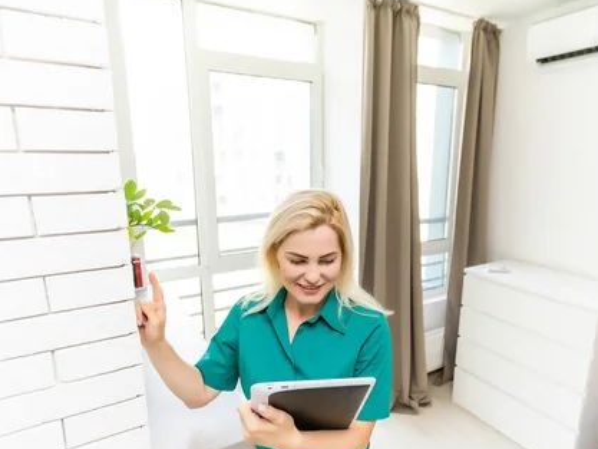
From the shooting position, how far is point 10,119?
49cm

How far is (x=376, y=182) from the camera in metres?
2.16

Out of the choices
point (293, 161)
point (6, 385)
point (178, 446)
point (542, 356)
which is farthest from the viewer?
point (293, 161)

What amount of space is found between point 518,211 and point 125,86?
2.32 meters

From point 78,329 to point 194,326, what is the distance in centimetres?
105

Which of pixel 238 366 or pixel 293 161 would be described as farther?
pixel 293 161

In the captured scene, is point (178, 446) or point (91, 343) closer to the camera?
point (91, 343)

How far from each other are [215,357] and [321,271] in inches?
13.2

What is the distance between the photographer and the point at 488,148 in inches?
99.2

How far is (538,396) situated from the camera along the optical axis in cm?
196

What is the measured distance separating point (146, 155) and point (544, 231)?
7.56ft

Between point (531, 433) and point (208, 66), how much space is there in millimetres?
2562

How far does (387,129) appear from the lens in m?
2.12

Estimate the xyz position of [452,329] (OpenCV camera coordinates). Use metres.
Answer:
(1.08, 0.74, 2.65)

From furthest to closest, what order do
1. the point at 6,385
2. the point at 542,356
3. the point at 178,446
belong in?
the point at 542,356 > the point at 178,446 > the point at 6,385

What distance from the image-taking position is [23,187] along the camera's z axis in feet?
1.66

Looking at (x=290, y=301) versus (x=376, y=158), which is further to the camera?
(x=376, y=158)

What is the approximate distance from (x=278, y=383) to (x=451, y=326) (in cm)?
232

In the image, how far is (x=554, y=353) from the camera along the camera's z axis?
6.16 feet

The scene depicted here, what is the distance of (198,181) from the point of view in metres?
2.10

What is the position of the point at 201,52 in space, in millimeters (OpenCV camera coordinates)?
(-475, -840, 1993)

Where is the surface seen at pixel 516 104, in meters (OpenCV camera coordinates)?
(1.37, -0.75, 2.44)

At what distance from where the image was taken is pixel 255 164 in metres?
2.30
